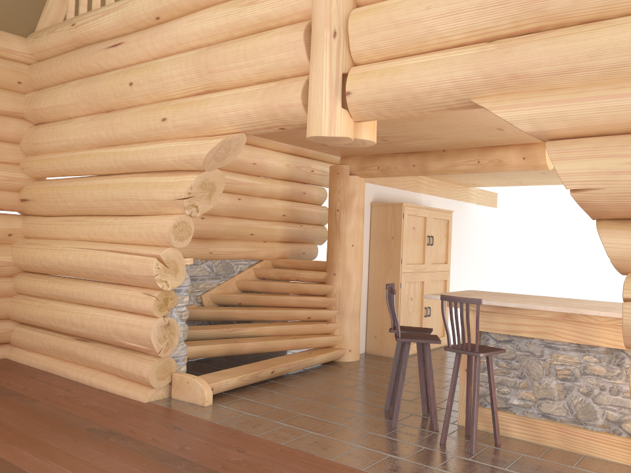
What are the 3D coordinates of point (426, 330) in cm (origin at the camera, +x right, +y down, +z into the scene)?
(118, 99, 619)

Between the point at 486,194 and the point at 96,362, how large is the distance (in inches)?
373

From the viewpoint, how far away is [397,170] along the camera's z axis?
8.19 metres

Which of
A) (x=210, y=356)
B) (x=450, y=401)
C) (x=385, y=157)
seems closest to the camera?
(x=450, y=401)

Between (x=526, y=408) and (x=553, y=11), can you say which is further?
(x=526, y=408)

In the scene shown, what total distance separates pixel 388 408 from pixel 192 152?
3.32 m

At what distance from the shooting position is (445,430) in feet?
16.9

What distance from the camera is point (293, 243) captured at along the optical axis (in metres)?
9.82

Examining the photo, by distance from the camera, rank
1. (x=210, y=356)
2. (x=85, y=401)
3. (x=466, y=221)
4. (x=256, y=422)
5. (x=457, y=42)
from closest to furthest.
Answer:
(x=457, y=42) → (x=256, y=422) → (x=85, y=401) → (x=210, y=356) → (x=466, y=221)

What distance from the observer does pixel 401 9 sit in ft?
14.3

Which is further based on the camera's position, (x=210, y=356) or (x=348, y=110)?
(x=210, y=356)

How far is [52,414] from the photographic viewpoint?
5523 millimetres

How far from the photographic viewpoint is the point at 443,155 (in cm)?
777

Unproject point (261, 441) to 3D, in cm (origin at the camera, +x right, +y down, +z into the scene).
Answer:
(-47, 177, 501)

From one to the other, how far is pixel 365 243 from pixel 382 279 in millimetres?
628

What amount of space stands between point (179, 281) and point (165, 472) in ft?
7.82

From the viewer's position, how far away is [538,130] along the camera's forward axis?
12.5 ft

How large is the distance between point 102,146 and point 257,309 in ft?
9.97

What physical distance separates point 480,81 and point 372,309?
18.8 ft

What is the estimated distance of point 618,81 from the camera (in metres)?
3.56

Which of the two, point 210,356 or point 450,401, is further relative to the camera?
point 210,356

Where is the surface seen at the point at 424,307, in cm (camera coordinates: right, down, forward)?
(181, 118, 965)

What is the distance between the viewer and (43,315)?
24.1 ft
